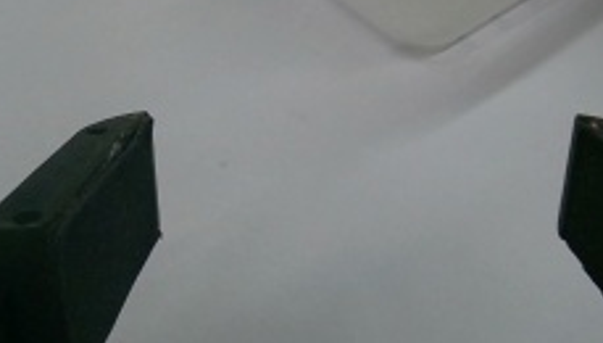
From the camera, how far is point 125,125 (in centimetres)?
9.3

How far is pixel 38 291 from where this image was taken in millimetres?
70

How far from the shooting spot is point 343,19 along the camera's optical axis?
262mm

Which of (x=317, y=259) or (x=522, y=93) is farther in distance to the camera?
(x=522, y=93)

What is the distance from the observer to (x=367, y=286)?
0.605 feet

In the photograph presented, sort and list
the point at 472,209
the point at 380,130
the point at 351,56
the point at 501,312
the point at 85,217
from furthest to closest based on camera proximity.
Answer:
the point at 351,56 > the point at 380,130 > the point at 472,209 > the point at 501,312 > the point at 85,217

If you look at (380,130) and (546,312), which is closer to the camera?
(546,312)

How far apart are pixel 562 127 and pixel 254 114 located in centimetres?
12.3

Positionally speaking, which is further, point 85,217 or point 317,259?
point 317,259

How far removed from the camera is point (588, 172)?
0.297 feet

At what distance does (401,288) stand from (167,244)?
7.7 centimetres

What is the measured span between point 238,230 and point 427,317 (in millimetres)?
67

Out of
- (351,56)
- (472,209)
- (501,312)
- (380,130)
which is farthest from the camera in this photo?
(351,56)

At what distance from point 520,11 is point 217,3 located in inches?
5.77

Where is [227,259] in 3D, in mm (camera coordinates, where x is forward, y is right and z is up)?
(188, -24, -28)

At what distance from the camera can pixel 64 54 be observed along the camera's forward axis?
0.24 meters

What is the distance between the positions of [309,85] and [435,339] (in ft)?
0.36

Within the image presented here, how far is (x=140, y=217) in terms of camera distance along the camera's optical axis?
0.09 m

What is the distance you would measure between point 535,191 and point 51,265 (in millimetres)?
180

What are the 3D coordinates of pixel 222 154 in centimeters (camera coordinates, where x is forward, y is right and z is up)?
(21.4, -2.9, 0.7)

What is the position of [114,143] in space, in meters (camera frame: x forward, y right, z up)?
(0.087, -0.029, 0.004)

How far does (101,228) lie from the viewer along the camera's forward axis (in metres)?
0.08

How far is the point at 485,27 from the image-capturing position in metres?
0.26
